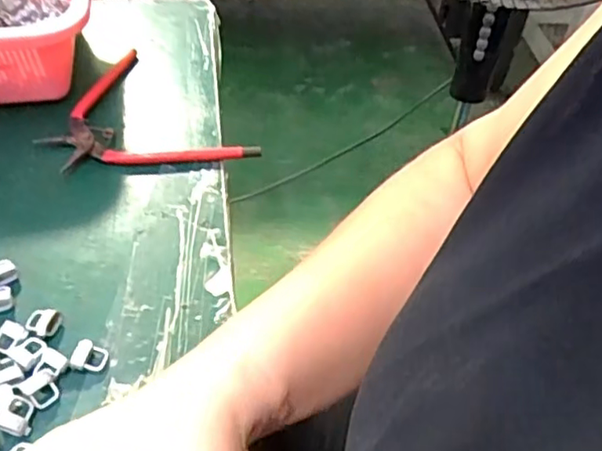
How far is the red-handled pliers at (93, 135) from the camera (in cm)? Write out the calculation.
Edges: (60, 168), (261, 155)
Physical size across the view ≈ 14.1 cm
Size in the image = √((261 − 60)² + (168 − 155)²) = 201 px
Focal length ≈ 620 px
Distance = focal length × physical size ÷ size in the image = 620 × 14.1 ÷ 201 = 43.5 cm
